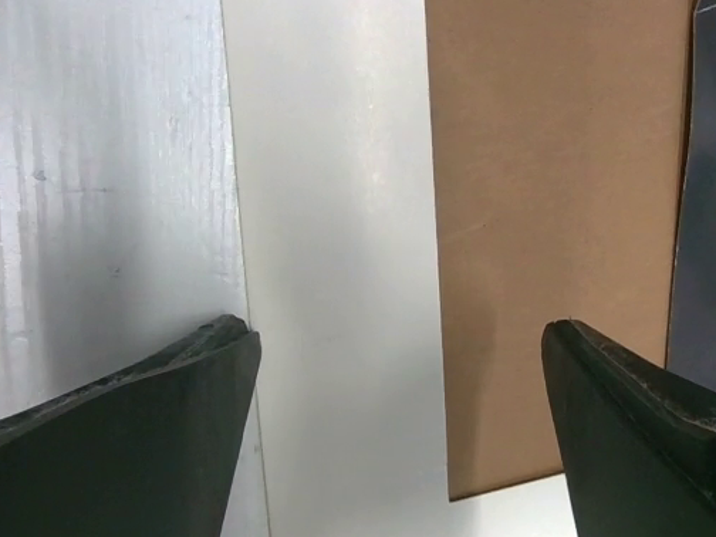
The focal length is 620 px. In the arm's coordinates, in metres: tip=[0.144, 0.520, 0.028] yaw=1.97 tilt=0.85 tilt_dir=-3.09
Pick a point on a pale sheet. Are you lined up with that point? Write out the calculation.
Pale sheet: pixel (321, 270)
Where the gripper would land if lowered vertically: (374, 318)
Error right in the picture ≈ -0.014 m
Error up in the picture ≈ 0.013 m
Picture right, in the arm's axes = (cos(yaw), sin(yaw)) = (cos(1.97), sin(1.97)) = (-0.389, 0.921)
Picture up, in the arm's axes = (-sin(yaw), cos(yaw)) = (-0.921, -0.389)
Move = error right × picture right + error up × picture up = -0.014 × (-0.389, 0.921) + 0.013 × (-0.921, -0.389) = (-0.007, -0.018) m
Target = tip + move = (0.144, 0.520) + (-0.007, -0.018) = (0.137, 0.502) m
Length of the move = √((-0.007)² + (-0.018)²) = 0.019 m
Lined up (within 0.02 m)? 0.019 < 0.02, so yes
